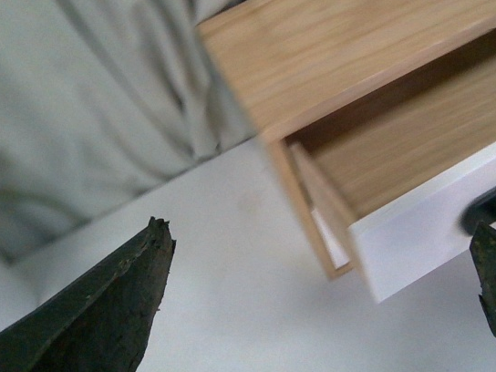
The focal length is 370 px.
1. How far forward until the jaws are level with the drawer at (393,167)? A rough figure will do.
0.18m.
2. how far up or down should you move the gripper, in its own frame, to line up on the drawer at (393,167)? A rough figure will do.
Down by 0.08m.
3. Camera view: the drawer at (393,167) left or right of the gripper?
Right.
